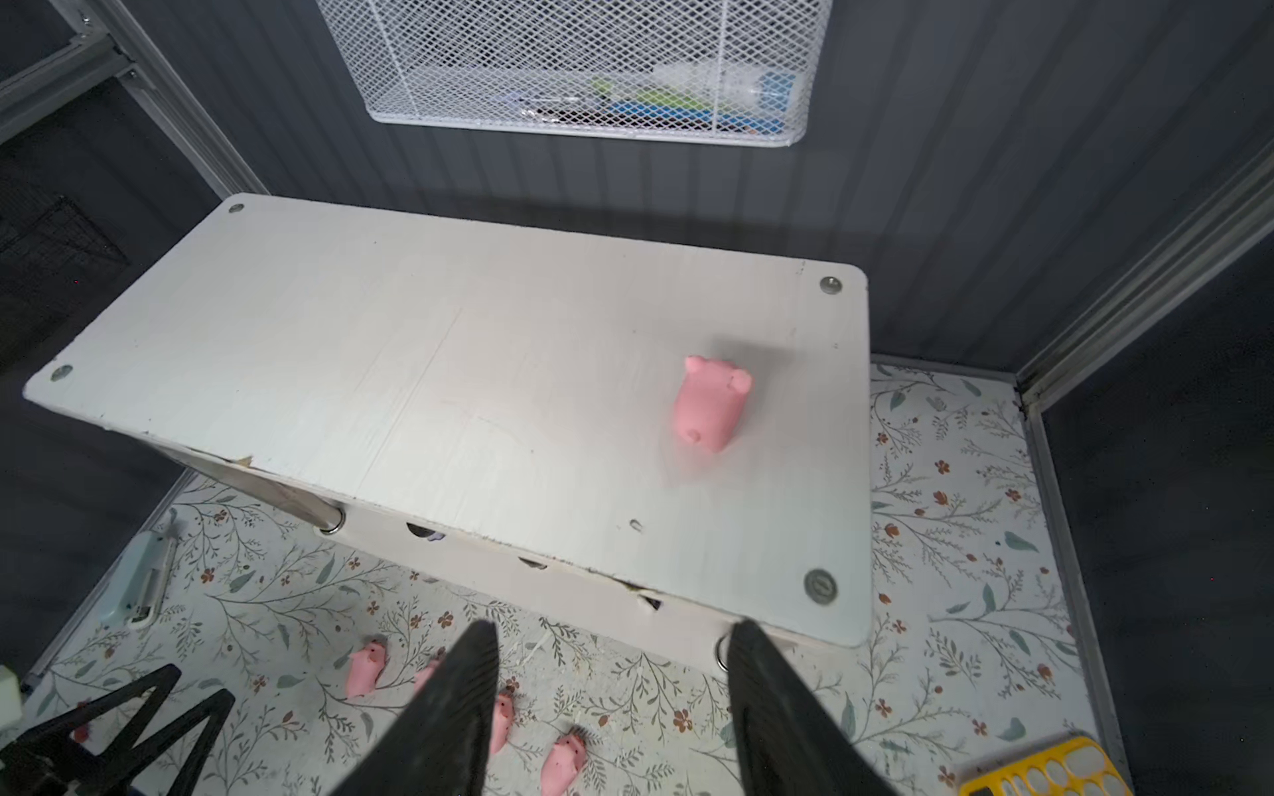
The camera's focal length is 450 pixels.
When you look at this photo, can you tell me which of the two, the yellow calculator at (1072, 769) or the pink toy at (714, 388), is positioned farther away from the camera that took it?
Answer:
the yellow calculator
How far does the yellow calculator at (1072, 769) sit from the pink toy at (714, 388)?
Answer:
roughly 50.6 centimeters
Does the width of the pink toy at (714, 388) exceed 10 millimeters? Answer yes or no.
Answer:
yes
